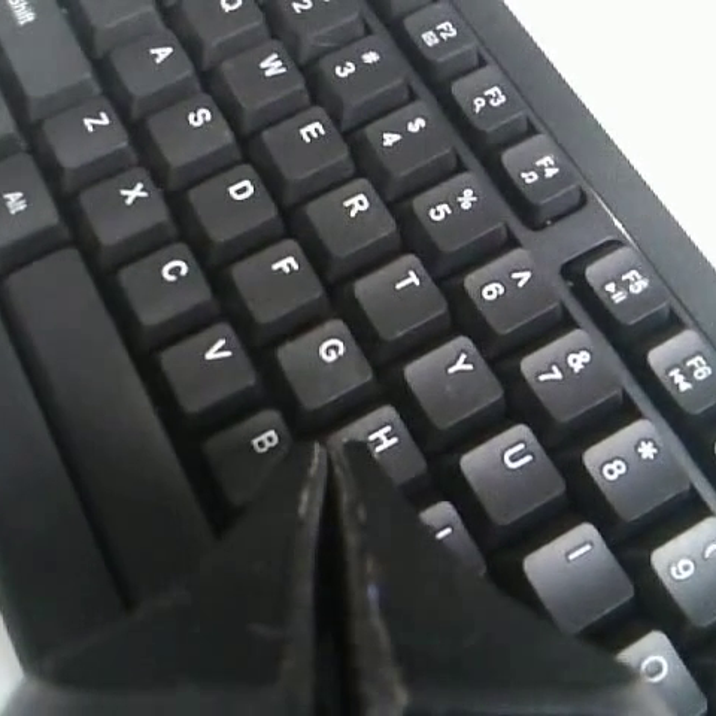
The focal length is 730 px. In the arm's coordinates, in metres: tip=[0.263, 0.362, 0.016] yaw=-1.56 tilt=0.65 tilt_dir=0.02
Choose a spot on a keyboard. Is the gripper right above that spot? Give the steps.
Keyboard: pixel (194, 237)
Spot straight below the gripper: (326, 537)
Offset right in the image ≈ -0.026 m
Offset up in the image ≈ 0.056 m
Image right, in the arm's axes = (cos(yaw), sin(yaw)) = (cos(-1.56), sin(-1.56)) = (0.011, -1.000)
Image up, in the arm's axes = (-sin(yaw), cos(yaw)) = (1.000, 0.011)
Move = offset right · image right + offset up · image up = -0.026 · (0.011, -1.000) + 0.056 · (1.000, 0.011) = (0.056, 0.027) m
New position = tip + move = (0.263, 0.362) + (0.056, 0.027) = (0.319, 0.389) m
Length of the move = √(0.056² + 0.027²) = 0.062 m
Lined up (within 0.02 m)? 0.062 ≥ 0.02, so no
